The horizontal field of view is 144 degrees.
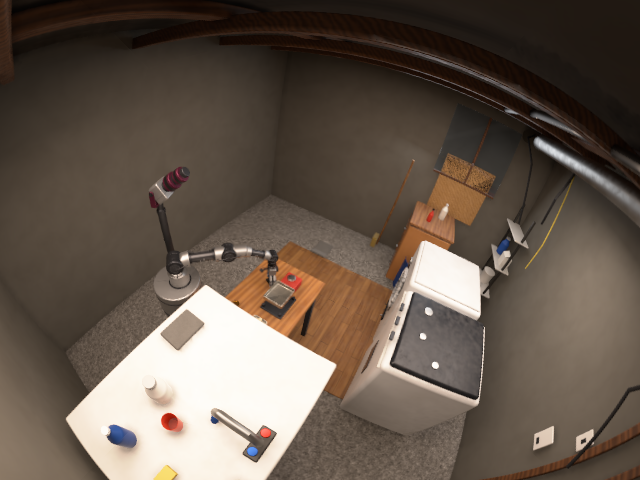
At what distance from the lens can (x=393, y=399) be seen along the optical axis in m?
1.45

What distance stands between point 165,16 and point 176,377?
165.5 cm

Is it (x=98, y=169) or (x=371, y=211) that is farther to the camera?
(x=371, y=211)

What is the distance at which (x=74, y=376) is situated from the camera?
1340 millimetres

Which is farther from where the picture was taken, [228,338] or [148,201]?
[148,201]

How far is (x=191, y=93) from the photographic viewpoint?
6.848 ft

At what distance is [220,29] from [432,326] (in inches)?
85.71

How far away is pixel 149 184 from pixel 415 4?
2628 millimetres

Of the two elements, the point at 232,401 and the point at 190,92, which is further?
the point at 190,92

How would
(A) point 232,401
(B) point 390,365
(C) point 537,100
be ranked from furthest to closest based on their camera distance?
(B) point 390,365
(A) point 232,401
(C) point 537,100

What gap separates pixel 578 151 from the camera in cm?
108.5

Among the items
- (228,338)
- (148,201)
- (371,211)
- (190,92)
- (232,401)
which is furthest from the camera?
(371,211)

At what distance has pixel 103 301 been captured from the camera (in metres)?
2.02

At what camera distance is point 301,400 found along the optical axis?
1012 millimetres

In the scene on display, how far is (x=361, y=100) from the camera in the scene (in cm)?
299.5

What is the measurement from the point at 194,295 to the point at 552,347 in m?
2.63

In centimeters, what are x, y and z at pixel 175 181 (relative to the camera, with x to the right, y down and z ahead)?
(-74.2, -30.1, 113.9)

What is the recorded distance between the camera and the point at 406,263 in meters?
3.00

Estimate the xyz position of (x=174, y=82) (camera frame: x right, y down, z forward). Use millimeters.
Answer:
(-1397, -1513, 1835)

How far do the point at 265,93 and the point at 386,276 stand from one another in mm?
3062

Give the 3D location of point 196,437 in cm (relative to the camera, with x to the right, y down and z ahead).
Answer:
(-52.8, 84.4, 76.5)

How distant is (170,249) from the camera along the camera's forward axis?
1467 millimetres

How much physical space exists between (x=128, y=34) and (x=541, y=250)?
4425 millimetres
